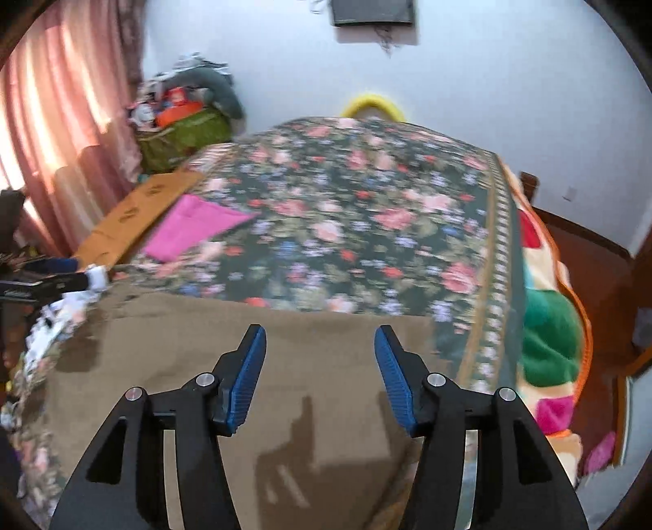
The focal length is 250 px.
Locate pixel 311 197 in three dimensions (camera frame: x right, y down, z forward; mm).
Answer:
(-12, -124, 416)

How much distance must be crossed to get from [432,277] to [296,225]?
19.5cm

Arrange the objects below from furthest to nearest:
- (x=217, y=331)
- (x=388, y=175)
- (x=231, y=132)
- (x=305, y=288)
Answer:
(x=231, y=132) → (x=388, y=175) → (x=305, y=288) → (x=217, y=331)

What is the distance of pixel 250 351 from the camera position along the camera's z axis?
0.093 metres

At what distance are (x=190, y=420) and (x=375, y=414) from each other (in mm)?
159

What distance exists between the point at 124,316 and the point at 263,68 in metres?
1.568

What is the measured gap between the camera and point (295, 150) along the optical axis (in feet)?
1.941

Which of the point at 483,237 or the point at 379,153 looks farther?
the point at 379,153

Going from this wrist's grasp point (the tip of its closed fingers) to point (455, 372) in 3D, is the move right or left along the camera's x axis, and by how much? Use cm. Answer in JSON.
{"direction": "right", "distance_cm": 12.8}

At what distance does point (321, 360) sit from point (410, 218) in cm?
28.0

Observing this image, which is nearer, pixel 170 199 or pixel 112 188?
pixel 170 199

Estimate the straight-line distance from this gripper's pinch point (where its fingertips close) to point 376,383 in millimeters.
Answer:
98

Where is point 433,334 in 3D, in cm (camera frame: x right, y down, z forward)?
(11.9, 6.7, 23.6)

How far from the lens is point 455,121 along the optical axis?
999 mm

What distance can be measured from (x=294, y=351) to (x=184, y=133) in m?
1.539

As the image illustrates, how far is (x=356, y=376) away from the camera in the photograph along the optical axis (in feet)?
0.662

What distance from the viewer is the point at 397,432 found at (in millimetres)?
158

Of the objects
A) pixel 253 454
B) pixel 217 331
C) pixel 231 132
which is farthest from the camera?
pixel 231 132

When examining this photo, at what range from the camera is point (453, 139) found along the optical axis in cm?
53.3

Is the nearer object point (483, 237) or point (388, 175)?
point (483, 237)

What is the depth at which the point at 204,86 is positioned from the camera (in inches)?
45.02

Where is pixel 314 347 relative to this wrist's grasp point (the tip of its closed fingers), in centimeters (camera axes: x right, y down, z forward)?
(-0.5, 3.7, 10.4)

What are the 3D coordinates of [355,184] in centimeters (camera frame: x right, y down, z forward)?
(7.5, -17.7, 49.7)

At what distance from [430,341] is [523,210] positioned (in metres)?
0.308

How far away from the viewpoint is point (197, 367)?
203 mm

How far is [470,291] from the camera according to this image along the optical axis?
25.9 centimetres

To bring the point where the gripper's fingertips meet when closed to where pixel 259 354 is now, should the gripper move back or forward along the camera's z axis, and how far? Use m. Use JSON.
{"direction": "back", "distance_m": 0.029}
